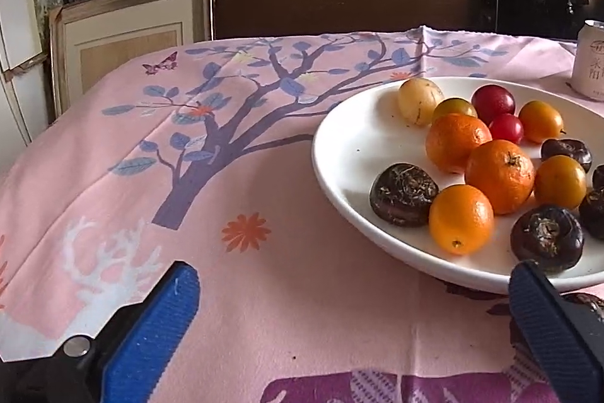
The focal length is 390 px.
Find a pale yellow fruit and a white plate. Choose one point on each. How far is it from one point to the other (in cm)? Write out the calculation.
Pale yellow fruit: pixel (419, 95), depth ≈ 31.9 cm
White plate: pixel (363, 135), depth ≈ 31.1 cm
Difference across the image ≈ 5.8 cm
Depth difference = 31.9 - 31.1 = 0.8 cm
Distance = √(difference across the image² + depth difference²) = √(5.8² + 0.8²) = 5.9 cm
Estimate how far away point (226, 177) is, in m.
0.285
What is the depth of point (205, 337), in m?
0.171
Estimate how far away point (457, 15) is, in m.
1.116
